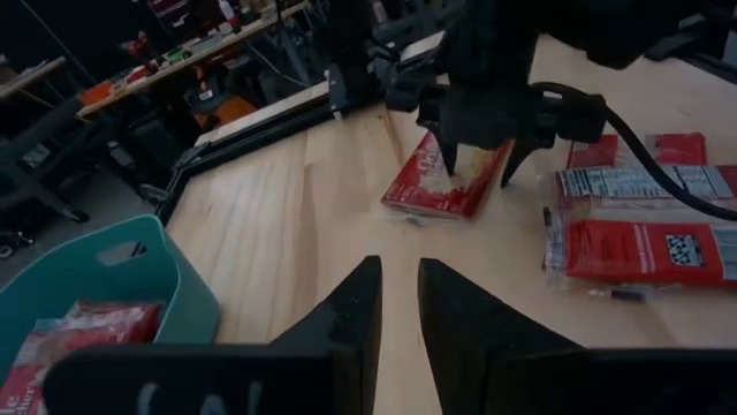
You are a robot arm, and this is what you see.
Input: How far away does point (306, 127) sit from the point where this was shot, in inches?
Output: About 26.4 inches.
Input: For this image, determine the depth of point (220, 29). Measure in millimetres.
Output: About 3012 millimetres.
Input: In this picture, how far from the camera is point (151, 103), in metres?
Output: About 2.980 metres.
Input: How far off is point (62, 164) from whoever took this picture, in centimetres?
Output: About 358.2 centimetres.
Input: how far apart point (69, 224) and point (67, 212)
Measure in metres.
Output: About 0.112 metres.
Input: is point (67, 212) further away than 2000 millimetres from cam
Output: Yes.
